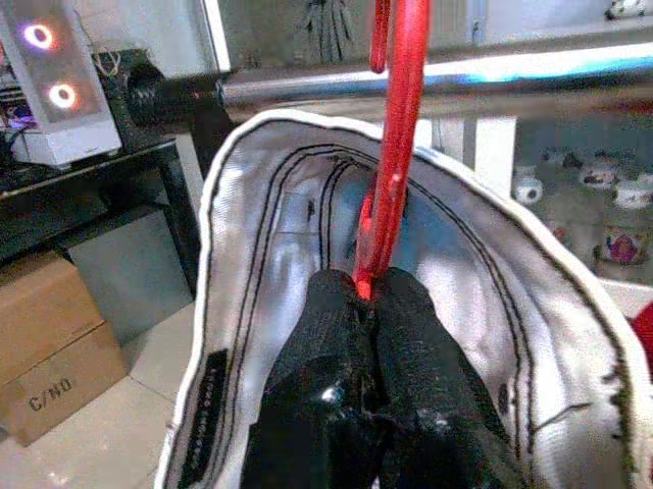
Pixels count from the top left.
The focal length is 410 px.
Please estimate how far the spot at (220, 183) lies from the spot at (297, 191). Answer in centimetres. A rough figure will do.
Looks like 3 cm.
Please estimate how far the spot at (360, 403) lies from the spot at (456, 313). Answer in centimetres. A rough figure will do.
Looks like 7 cm.
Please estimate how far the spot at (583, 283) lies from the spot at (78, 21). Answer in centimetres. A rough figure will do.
Looks like 129 cm.
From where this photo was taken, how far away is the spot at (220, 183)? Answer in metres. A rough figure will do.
I'd estimate 0.14 m.
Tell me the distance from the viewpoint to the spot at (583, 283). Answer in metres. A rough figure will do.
The camera is 0.08 m from the spot at (583, 283).
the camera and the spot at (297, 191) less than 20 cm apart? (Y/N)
Y
